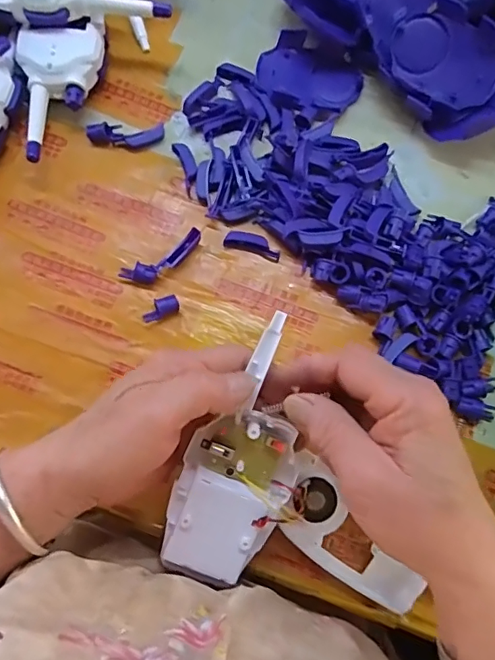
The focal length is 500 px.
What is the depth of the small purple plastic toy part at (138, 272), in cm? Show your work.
Endpoints: (120, 268), (157, 278)
Real size ~ 2.8 cm
Size in pixels = sqrt((157 - 120)**2 + (278 - 268)**2) = 38 px
Depth = focal length * real size / size in pixels = 500 * 2.8 / 38 = 36.8 cm
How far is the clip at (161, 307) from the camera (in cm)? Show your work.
Endpoints: (142, 316), (179, 305)
Real size ~ 2.8 cm
Size in pixels = sqrt((179 - 142)**2 + (316 - 305)**2) = 39 px
Depth = focal length * real size / size in pixels = 500 * 2.8 / 39 = 35.9 cm
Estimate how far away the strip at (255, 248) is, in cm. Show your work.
Endpoints: (225, 236), (280, 253)
Real size ~ 4.3 cm
Size in pixels = sqrt((280 - 225)**2 + (253 - 236)**2) = 58 px
Depth = focal length * real size / size in pixels = 500 * 4.3 / 58 = 37.1 cm
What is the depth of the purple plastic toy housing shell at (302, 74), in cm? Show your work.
Endpoints: (262, 53), (343, 112)
Real size ~ 8.2 cm
Size in pixels = sqrt((343 - 262)**2 + (112 - 53)**2) = 100 px
Depth = focal length * real size / size in pixels = 500 * 8.2 / 100 = 41.0 cm
